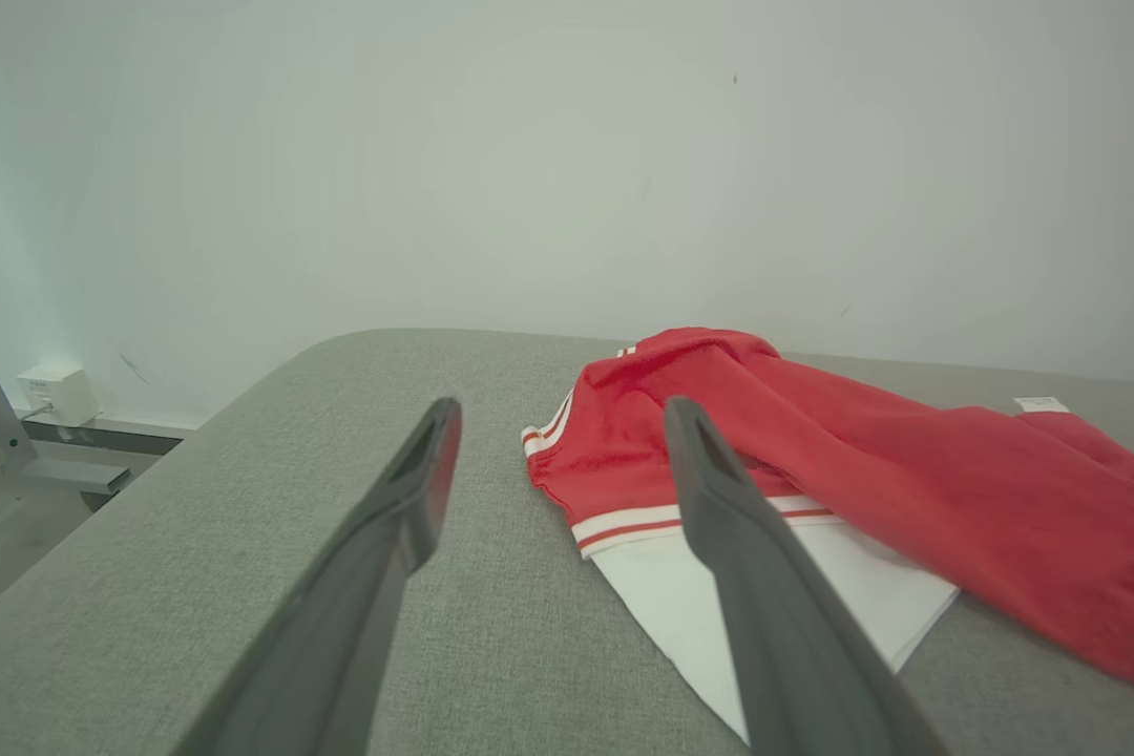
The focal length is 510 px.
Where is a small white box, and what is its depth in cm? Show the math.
Position in the image: (54, 384)
Opposite edges: (45, 364), (73, 425)
Apparent size = sqrt((73 - 45)^2 + (425 - 364)^2) = 67 px
Real size ≈ 10.5 cm
Distance from the camera = focal length * real size / apparent size = 510 * 10.5 / 67 = 79.9 cm
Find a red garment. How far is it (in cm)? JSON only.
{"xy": [1010, 500], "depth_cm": 23.8}
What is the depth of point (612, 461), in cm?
29.7
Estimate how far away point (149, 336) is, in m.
0.744
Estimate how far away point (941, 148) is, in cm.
54.2
